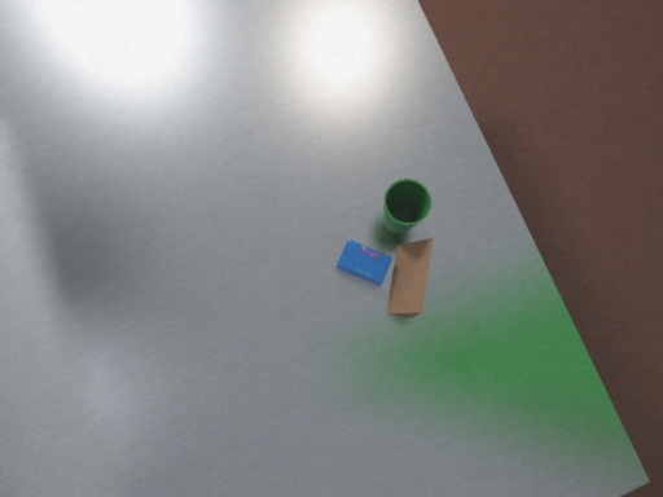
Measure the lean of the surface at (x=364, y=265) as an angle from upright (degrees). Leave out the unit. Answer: 90
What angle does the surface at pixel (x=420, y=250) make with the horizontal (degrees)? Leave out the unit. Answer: 66
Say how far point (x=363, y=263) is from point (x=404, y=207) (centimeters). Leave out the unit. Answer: 12
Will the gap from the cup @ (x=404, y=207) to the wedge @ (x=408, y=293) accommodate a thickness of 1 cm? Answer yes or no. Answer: yes
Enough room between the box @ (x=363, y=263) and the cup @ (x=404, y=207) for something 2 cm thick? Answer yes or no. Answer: yes
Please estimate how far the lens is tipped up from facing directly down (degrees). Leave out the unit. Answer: 12
